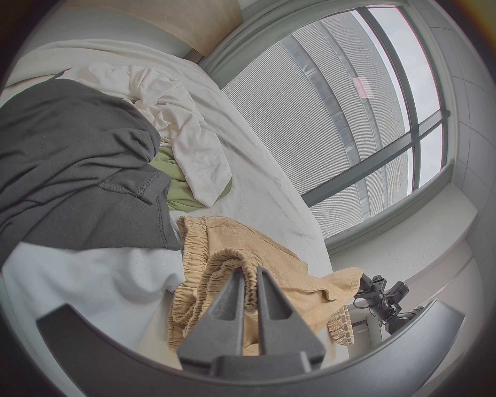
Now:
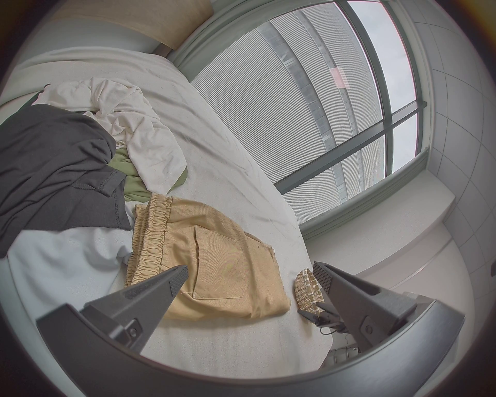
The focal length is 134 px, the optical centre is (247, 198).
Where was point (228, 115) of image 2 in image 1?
[258, 124]
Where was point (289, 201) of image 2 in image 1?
[314, 214]
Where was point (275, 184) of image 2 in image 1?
[302, 196]
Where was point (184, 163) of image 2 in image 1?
[229, 170]
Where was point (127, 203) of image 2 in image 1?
[171, 214]
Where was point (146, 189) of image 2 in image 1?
[192, 197]
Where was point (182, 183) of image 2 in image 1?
[227, 193]
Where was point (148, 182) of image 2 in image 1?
[195, 189]
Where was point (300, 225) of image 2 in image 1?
[325, 240]
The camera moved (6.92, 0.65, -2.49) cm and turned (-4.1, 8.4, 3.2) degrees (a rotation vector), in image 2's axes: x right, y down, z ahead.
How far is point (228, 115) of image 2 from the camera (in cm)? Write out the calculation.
Match in image 1: (258, 124)
Lens distortion: too large to triangulate
Depth ≈ 102.1 cm
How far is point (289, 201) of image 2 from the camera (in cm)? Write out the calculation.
Match in image 1: (314, 214)
Lens distortion: small
Without the rotation = (314, 214) rotated by (4.1, -8.4, -3.2) degrees = (291, 201)
Disparity in x = 291 - 289 = 2 px, too small to triangulate
Depth ≈ 159.7 cm
